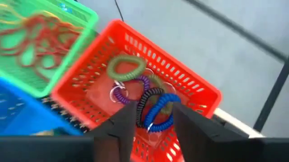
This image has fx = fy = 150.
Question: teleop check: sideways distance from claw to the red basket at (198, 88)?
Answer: Right: 5.4 centimeters

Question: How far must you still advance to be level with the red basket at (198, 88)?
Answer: 6.4 centimeters

